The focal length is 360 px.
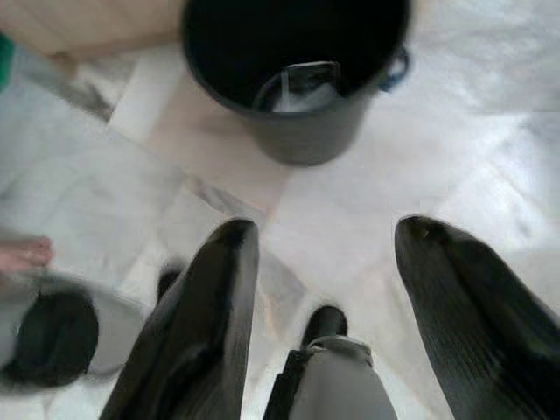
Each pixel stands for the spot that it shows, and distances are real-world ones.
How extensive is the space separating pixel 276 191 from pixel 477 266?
26.44 inches

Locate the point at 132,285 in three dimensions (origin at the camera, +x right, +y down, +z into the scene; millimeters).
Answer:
(-308, 168, 754)

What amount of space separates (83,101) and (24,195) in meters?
0.269

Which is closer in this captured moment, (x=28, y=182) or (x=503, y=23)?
(x=503, y=23)

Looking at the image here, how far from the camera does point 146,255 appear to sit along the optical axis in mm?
758

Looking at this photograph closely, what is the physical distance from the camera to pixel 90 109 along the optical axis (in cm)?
84.9

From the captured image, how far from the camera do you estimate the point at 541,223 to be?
0.671 m

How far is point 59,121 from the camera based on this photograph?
866mm

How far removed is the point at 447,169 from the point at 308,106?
305mm

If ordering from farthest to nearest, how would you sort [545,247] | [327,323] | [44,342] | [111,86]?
[111,86]
[545,247]
[327,323]
[44,342]

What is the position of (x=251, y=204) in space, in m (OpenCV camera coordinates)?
(-0.055, -0.004, 0.740)

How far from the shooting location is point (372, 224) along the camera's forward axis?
2.298 feet

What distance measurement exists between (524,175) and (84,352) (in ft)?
2.519

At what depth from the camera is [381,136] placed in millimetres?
718

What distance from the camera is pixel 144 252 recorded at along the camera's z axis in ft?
2.495

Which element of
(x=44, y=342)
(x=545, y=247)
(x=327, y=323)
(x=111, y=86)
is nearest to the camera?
(x=44, y=342)

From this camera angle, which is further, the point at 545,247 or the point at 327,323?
the point at 545,247

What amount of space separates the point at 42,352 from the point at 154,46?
2.423 feet

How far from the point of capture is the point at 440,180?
697mm

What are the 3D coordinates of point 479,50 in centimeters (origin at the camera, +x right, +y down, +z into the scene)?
(40.5, -31.4, 71.0)

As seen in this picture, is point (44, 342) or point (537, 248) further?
point (537, 248)

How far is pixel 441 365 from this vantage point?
0.253 ft

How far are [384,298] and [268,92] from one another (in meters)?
0.482
